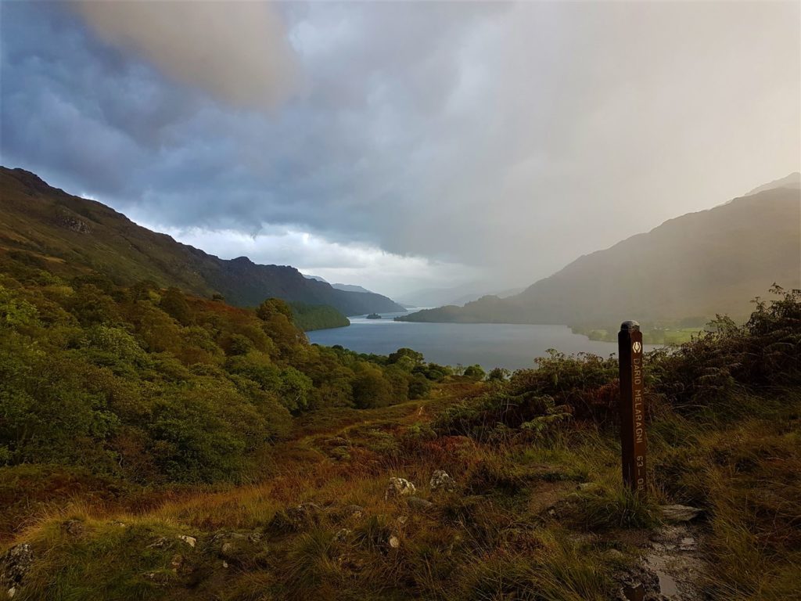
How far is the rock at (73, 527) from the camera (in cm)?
419.5
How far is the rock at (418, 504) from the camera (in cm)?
450.0
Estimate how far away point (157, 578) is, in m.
3.69
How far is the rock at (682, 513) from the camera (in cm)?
319.5
